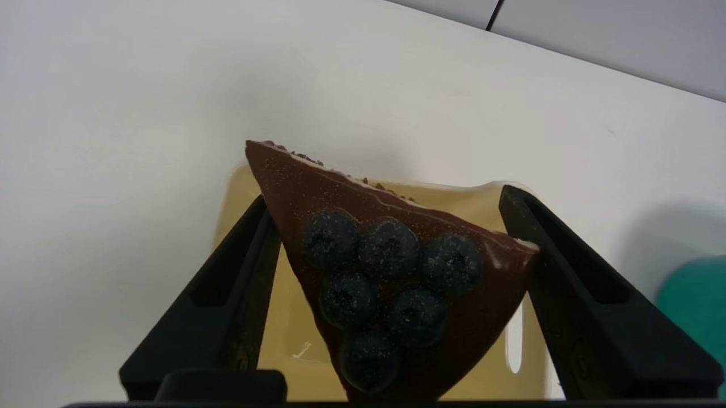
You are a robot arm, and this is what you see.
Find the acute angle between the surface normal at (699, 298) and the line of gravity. 82 deg
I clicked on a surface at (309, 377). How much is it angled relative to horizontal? 1 deg
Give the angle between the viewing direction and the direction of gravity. 15 deg
